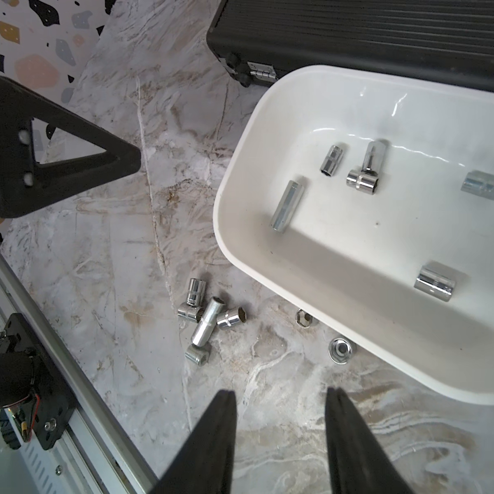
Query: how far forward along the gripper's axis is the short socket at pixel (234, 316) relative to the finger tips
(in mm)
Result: Close to 151 millimetres.
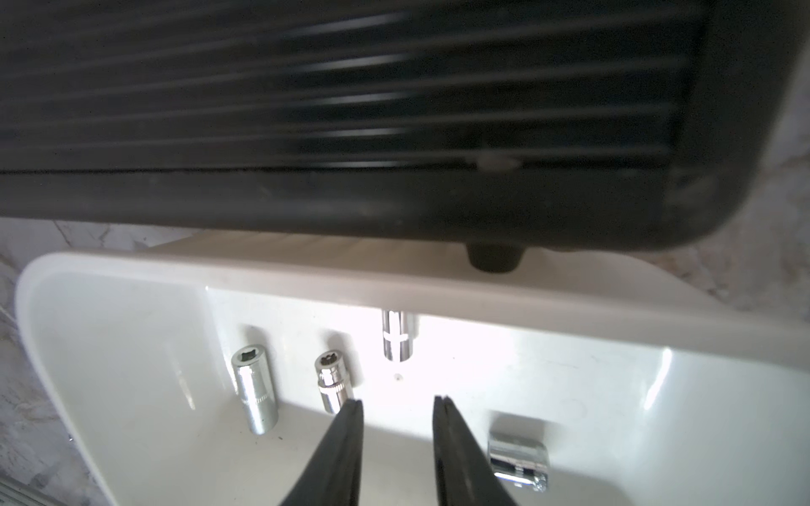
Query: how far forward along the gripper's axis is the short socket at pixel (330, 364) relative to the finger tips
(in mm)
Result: Close to 39 millimetres.
